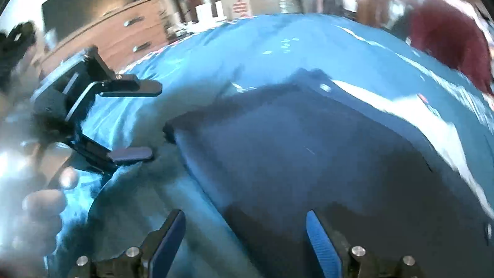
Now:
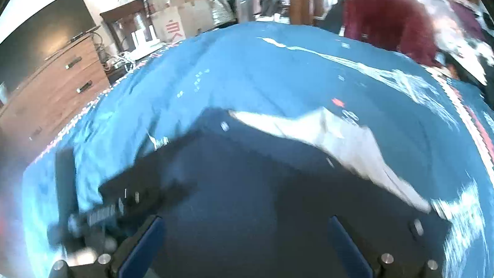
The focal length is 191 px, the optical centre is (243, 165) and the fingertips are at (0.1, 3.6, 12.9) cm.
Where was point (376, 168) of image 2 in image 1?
[461, 164]
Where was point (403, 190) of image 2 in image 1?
[478, 193]
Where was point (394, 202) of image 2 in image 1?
[472, 203]
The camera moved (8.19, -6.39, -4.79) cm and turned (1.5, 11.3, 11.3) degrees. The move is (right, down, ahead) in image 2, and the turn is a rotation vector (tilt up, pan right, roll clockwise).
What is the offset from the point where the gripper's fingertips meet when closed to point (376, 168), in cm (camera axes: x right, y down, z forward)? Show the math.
Match in image 1: (461, 164)
Lens distortion: too large to triangulate
Depth by eye ≈ 24.0 cm
Right of the camera ≈ 20.2 cm
Down from the camera ≈ 0.5 cm
From the fingertips = (right, down, depth) - fingertips = (20.2, 0.5, 24.0) - (0.1, 3.6, 12.9) = (20.1, -3.1, 11.1) cm
If I closed now, would that point be between the fingertips? no
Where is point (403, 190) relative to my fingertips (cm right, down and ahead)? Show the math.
Match in image 1: (478, 193)
Lens distortion: too large to triangulate
Depth by eye ≈ 21.0 cm
Right of the camera ≈ 24.0 cm
Down from the camera ≈ 3.8 cm
From the fingertips = (right, down, depth) - fingertips = (24.0, 3.8, 21.0) - (0.1, 3.6, 12.9) = (23.9, 0.2, 8.1) cm
If I closed now, would that point be between the fingertips? no
